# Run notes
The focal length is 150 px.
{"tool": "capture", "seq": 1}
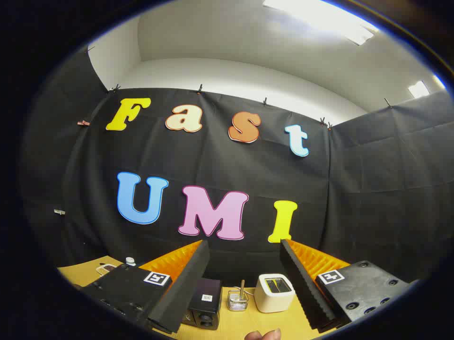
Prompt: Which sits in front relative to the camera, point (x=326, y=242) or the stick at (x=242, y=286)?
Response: The stick at (x=242, y=286).

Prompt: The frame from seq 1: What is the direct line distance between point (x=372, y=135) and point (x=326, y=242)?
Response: About 37.9 inches apart.

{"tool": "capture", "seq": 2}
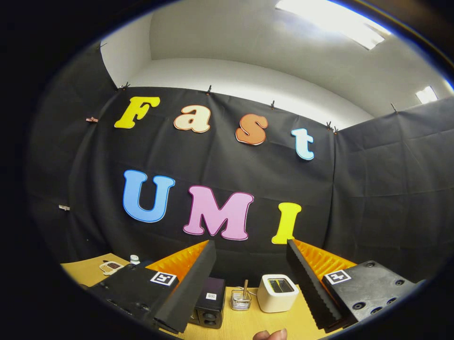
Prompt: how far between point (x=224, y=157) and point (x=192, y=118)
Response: Best guess: 15.6 inches.

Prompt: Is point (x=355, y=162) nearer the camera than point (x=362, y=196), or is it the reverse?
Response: It's point (x=362, y=196).

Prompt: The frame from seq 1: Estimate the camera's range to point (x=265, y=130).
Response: It's about 40.7 inches away.

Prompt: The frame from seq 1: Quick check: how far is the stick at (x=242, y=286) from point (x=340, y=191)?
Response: Roughly 37.0 inches in a straight line.

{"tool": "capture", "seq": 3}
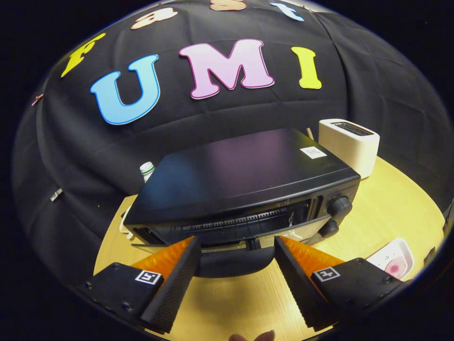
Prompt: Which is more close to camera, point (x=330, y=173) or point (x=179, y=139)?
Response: Going with point (x=330, y=173).

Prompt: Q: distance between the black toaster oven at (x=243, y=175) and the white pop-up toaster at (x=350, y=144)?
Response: It comes to 13.9 inches.

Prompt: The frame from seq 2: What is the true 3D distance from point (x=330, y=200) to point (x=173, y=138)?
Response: Looks like 46.9 inches.

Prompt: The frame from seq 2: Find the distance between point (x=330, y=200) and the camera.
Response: Point (x=330, y=200) sits about 36.7 inches away.

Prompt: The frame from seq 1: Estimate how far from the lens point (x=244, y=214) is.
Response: About 32.9 inches from the camera.

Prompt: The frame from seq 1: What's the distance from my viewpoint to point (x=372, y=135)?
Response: Close to 28.3 inches.

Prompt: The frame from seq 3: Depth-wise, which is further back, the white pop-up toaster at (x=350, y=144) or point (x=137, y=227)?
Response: It's the white pop-up toaster at (x=350, y=144).

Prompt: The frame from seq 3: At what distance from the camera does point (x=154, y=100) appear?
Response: Approximately 20.5 inches.

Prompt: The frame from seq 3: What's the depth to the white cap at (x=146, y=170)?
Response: 13.6 inches.

